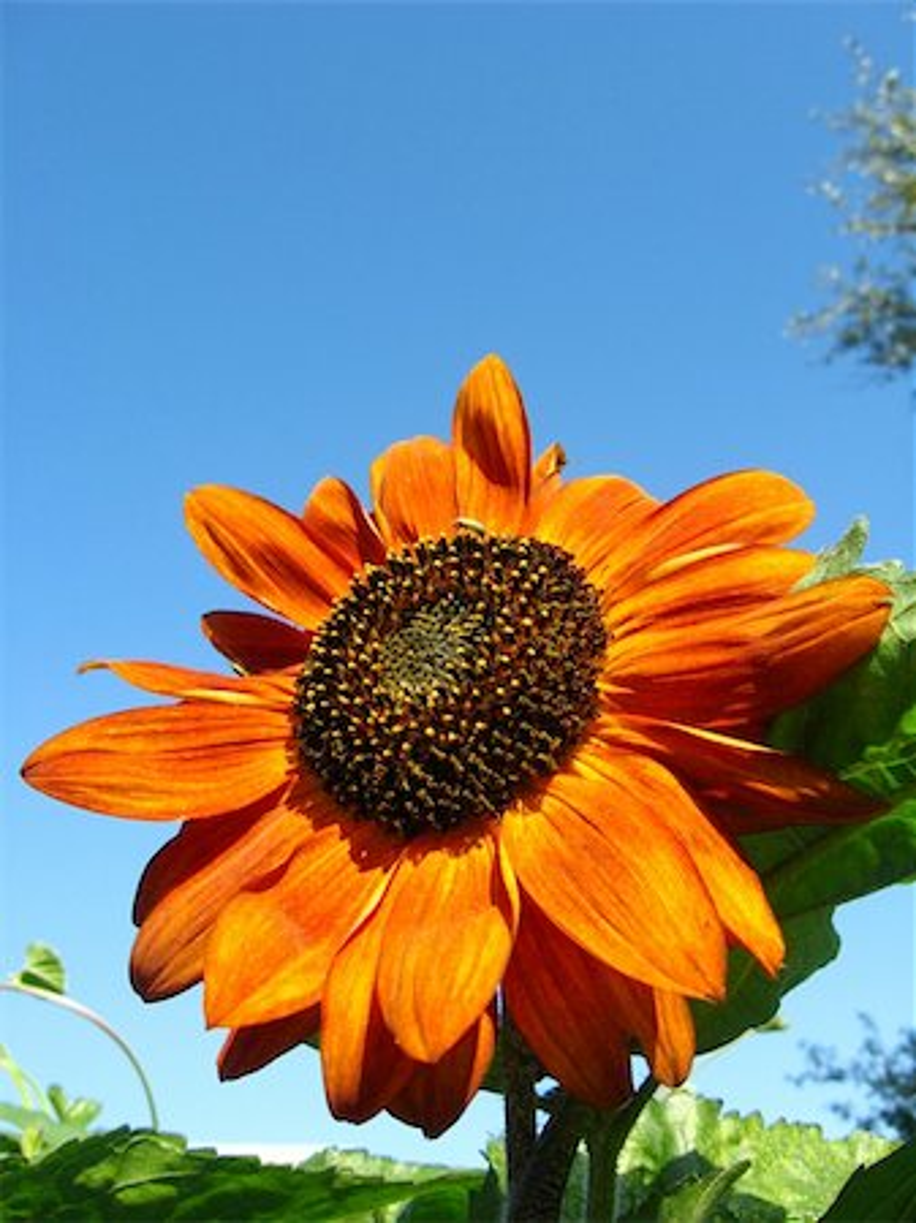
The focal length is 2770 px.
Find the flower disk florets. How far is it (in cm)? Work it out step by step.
Location: (449, 680)
Endpoints: (327, 786), (580, 572)
Size in the image = sqrt((580 - 327)^2 + (786 - 572)^2) = 331 px
Real size ≈ 6.2 cm
Distance = focal length * real size / size in the image = 2770 * 6.2 / 331 = 51.9 cm
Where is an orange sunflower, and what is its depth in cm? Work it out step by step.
Location: (474, 765)
Endpoints: (139, 960), (865, 577)
Size in the image = sqrt((865 - 139)^2 + (960 - 577)^2) = 821 px
Real size ≈ 14.7 cm
Distance = focal length * real size / size in the image = 2770 * 14.7 / 821 = 49.6 cm
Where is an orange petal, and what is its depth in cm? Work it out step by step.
Location: (743, 773)
Endpoints: (599, 724), (876, 813)
Size in the image = sqrt((876 - 599)^2 + (813 - 724)^2) = 291 px
Real size ≈ 4.8 cm
Distance = focal length * real size / size in the image = 2770 * 4.8 / 291 = 45.7 cm
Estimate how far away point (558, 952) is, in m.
0.467
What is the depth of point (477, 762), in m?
0.504
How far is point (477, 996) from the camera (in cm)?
44.6
